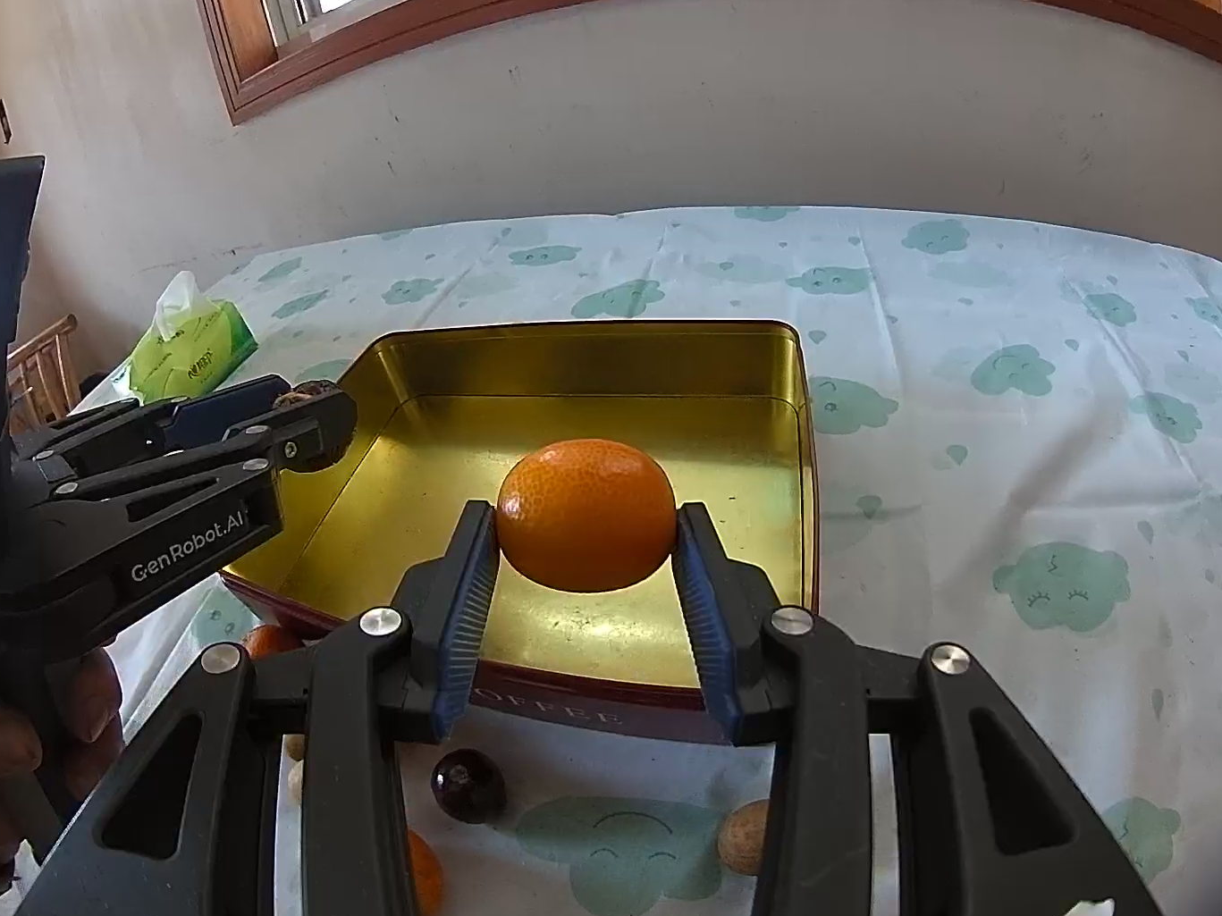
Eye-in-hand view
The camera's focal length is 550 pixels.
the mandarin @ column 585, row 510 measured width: 4cm
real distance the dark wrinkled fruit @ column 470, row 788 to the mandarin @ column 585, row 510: 11cm
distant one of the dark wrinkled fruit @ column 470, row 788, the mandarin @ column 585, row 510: the dark wrinkled fruit
